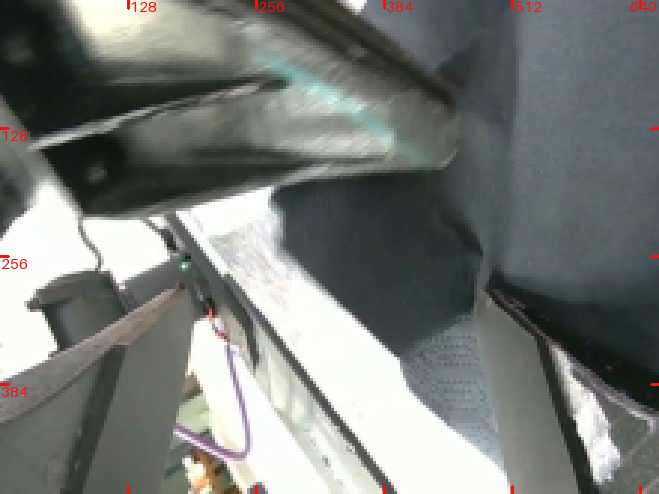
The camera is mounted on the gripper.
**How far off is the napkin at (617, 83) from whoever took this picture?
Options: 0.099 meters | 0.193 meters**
0.099 meters

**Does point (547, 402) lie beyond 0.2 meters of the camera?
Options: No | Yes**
No

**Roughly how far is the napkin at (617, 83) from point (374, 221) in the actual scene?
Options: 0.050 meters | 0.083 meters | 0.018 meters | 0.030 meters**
0.083 meters

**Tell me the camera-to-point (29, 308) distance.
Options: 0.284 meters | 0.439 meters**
0.439 meters

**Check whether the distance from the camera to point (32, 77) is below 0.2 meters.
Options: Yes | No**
Yes

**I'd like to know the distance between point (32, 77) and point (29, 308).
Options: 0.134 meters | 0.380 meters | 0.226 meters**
0.380 meters

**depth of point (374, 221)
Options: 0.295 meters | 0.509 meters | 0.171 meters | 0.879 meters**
0.171 meters

